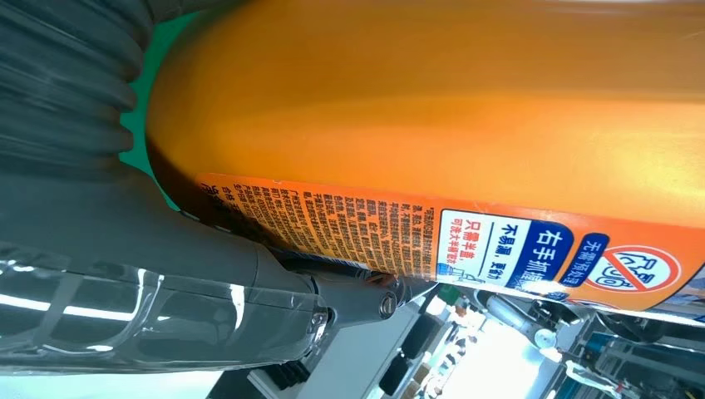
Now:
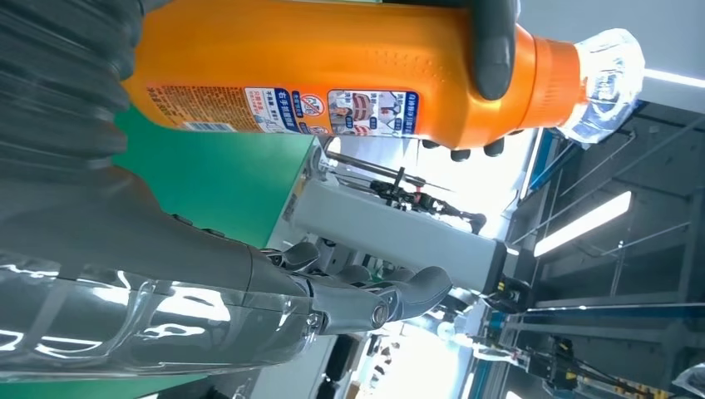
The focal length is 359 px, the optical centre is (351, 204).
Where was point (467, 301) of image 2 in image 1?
[578, 312]
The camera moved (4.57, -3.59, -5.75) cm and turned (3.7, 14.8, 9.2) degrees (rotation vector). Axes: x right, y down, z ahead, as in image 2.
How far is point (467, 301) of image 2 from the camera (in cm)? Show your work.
Match in image 1: (578, 312)
Lens distortion: small
With the camera's turn undone = (578, 312) rotated by (-3.7, -14.8, -9.2) degrees = (481, 296)
Shift in x = 481 − 467 = 14 px
Pixels from centre = 481 − 351 = 130 px
Depth = (focal length × move right − pixels from centre × move ahead) / shift = (359 × 4.57 − 130 × (-5.75)) / 14 = (1640.63 − (-747.5)) / 14 = 2388.13 / 14 = 170.6 cm
